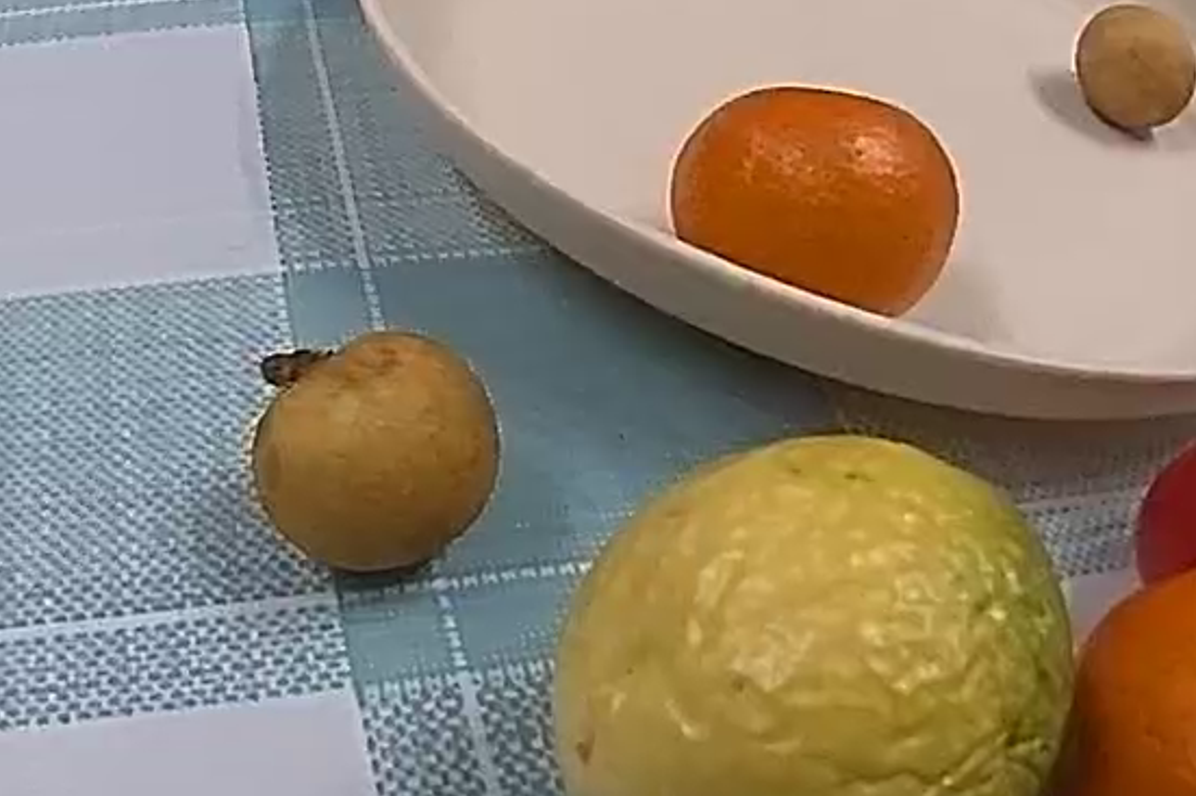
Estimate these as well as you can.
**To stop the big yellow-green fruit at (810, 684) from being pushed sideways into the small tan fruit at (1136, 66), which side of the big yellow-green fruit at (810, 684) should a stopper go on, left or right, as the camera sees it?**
Right.

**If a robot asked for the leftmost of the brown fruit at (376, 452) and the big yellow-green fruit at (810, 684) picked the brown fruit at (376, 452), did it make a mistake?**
No.

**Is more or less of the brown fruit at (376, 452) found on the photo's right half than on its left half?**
Less.

